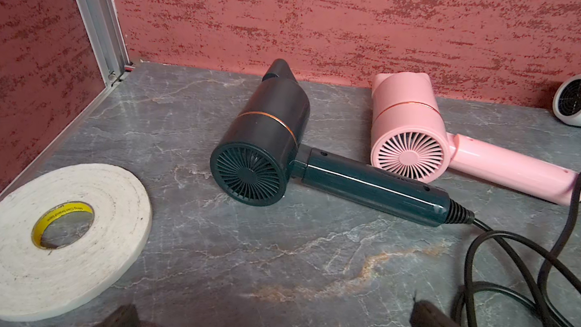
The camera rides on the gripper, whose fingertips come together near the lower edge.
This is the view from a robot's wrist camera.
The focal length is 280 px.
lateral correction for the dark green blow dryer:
Left
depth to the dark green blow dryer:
21.3 centimetres
